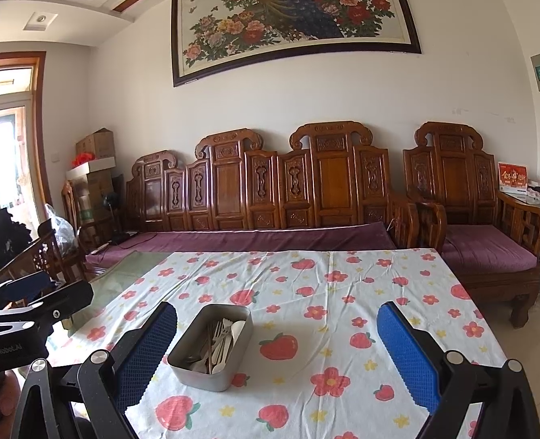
Q: Distance of the spot at (162, 85) from the lens (meters)? Answer in JSON.
A: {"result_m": 1.68}
Q: Quick one: the spot at (132, 52) nearer the lens than the spot at (407, 129)? Answer in JSON.
A: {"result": false}
Q: Depth to the spot at (207, 175), please. Report lengths in meters. Answer in JSON.
A: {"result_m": 1.70}
Q: is the camera less than 0.28m away from the spot at (337, 307)
Answer in JSON.
A: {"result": false}
Q: Find the real distance, not the image one, between the spot at (132, 52) and the spot at (407, 129). Report lengths in meters. Answer in JSON.
A: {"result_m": 2.38}
